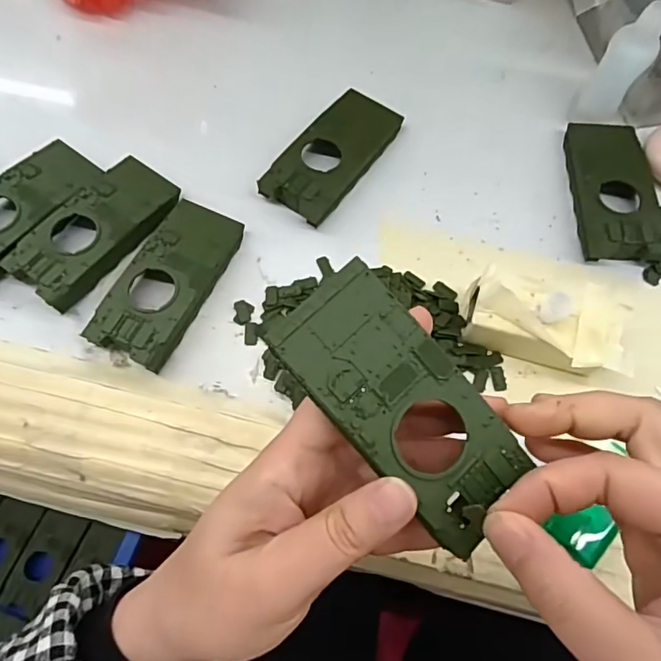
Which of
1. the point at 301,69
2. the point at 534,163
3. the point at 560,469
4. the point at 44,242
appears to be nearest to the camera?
the point at 560,469

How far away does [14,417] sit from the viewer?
28.1cm

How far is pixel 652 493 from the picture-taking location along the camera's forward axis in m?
0.16

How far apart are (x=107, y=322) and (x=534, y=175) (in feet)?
0.95

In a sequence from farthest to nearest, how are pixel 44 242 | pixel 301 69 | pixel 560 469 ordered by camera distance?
pixel 301 69 → pixel 44 242 → pixel 560 469

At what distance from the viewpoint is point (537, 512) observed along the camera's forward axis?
6.73 inches

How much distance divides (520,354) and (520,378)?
0.01 m

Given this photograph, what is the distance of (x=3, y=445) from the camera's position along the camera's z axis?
280mm

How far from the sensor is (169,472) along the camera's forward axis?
27.5 centimetres

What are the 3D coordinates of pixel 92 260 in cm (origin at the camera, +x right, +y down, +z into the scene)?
(-13.9, -4.1, 30.6)

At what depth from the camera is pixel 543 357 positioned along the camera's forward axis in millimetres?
306

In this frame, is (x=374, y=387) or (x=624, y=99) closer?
(x=374, y=387)

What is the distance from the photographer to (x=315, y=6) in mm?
428

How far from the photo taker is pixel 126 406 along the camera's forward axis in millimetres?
287

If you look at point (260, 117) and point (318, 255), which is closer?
point (318, 255)

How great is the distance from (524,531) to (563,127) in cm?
30.6

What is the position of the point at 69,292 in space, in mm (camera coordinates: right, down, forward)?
(-150, -22, 301)

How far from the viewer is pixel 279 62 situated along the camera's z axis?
0.44m

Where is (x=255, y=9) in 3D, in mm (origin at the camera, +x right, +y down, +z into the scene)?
(-61, -261, 426)

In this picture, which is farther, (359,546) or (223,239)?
(223,239)

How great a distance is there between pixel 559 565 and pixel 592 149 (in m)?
0.29

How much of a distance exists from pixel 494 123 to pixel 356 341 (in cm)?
26.4
